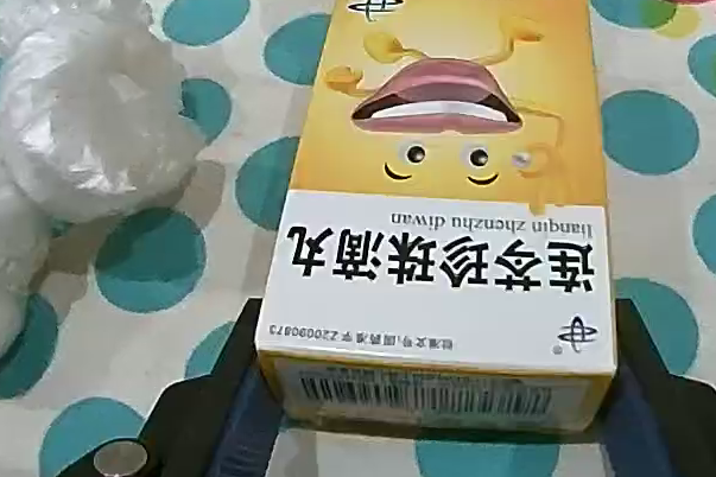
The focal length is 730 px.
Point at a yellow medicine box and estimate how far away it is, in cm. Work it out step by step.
Pixel: (443, 269)
Opposite edges: (289, 192), (605, 206)
Size in the image = sqrt((605 - 289)**2 + (206 - 192)**2) = 316 px
Physical size ~ 4.9 cm
Depth = focal length * physical size / size in the image = 730 * 4.9 / 316 = 11.3 cm
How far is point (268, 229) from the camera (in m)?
0.144
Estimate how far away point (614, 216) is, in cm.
14.5
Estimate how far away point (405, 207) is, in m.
0.110
